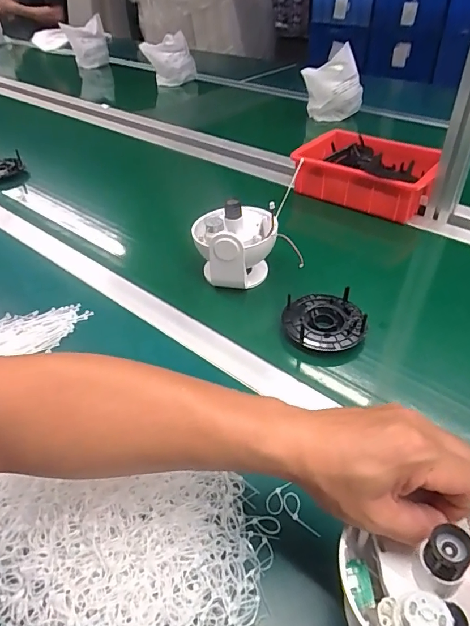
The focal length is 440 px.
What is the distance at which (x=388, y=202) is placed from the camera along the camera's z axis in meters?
0.745

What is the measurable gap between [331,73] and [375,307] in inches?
25.76

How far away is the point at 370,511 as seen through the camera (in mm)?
269

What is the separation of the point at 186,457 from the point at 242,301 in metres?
0.746

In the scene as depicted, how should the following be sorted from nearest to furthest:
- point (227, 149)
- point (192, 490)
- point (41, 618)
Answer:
point (41, 618), point (192, 490), point (227, 149)

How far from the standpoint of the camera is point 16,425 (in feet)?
0.895

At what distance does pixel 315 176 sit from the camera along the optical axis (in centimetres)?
81.0

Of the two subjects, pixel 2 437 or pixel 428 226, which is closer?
pixel 2 437

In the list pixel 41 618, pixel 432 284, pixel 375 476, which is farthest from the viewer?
pixel 432 284

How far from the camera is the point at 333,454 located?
0.902ft

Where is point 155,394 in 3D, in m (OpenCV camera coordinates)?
(-0.054, 0.056, 0.298)

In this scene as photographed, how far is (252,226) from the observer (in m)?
0.614

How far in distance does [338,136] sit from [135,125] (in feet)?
1.913

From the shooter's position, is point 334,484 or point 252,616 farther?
point 252,616

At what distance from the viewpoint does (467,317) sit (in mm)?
827

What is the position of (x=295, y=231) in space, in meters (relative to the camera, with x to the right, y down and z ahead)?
(0.127, -0.171, 0.918)

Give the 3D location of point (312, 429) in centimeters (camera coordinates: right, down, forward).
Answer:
(5.1, 7.7, 29.0)

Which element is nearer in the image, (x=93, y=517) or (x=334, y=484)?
(x=334, y=484)

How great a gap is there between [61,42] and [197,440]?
248.2 centimetres

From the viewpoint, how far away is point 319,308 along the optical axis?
569 millimetres

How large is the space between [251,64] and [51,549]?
2187mm

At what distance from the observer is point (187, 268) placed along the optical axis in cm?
112.4

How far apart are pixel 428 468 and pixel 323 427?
66 mm
